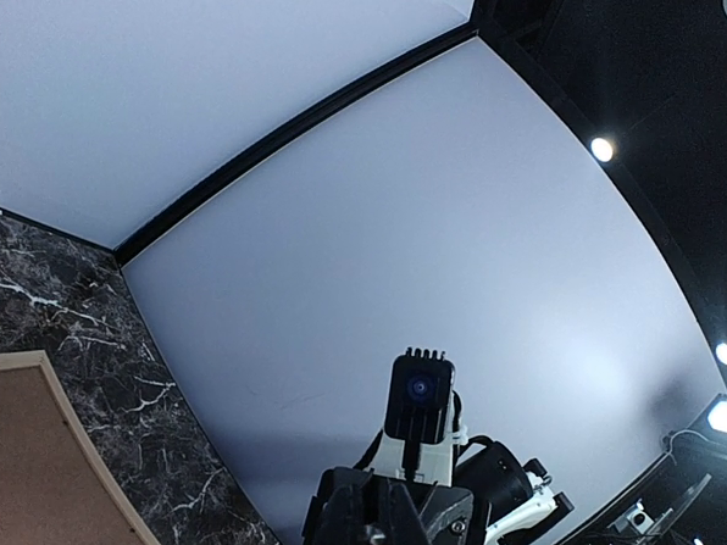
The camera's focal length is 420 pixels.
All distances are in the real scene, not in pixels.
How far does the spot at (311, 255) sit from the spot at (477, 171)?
37.0 cm

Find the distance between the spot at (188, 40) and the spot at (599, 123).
271.8 cm

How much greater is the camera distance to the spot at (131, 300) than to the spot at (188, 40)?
22.3 cm

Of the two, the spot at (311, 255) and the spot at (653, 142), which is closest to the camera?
The spot at (311, 255)

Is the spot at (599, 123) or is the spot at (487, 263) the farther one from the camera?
The spot at (599, 123)

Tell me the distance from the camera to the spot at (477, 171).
80.4 cm

